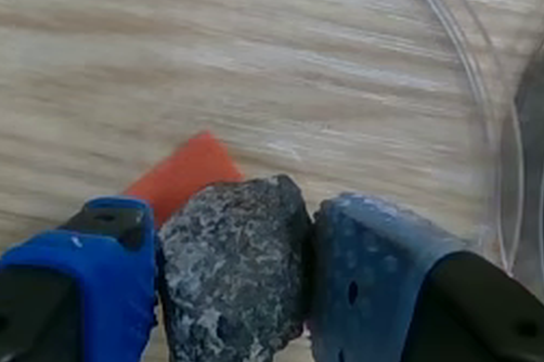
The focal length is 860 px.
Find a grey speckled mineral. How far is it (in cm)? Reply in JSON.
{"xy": [235, 287], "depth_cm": 13.3}
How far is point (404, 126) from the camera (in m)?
0.131
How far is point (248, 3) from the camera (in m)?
0.124
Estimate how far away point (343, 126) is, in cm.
13.0
